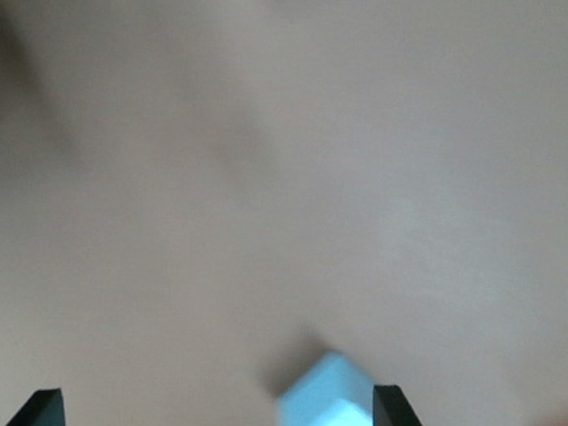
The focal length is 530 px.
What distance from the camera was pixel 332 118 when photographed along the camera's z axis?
34.0cm

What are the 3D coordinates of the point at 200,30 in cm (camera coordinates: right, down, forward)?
(-5.2, -11.4, 32.2)

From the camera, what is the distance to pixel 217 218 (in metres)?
0.36

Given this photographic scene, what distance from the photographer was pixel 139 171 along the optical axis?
13.62 inches

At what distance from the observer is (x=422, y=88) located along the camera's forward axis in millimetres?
337

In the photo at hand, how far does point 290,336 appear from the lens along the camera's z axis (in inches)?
14.94

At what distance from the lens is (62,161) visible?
13.48 inches

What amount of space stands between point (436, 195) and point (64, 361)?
29.3 cm

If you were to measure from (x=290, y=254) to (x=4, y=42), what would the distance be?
0.23m

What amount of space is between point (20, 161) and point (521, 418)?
40.3 cm

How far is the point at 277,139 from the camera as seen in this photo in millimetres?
343

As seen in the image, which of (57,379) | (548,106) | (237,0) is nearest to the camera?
(237,0)

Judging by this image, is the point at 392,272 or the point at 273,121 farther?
the point at 392,272

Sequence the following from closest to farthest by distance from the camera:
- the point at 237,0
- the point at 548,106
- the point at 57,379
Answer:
the point at 237,0
the point at 548,106
the point at 57,379

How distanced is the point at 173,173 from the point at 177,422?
192 mm

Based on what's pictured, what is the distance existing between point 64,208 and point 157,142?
0.08 meters

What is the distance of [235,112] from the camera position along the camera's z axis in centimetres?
33.8

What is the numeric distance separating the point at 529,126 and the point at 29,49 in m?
0.32

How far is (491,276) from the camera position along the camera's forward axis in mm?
369

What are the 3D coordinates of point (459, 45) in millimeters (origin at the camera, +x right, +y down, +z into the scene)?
(109, -105, 330)

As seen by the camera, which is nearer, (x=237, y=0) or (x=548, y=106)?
(x=237, y=0)

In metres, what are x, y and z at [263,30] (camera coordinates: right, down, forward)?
(-0.013, -0.114, 0.324)

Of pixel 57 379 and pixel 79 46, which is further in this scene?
pixel 57 379
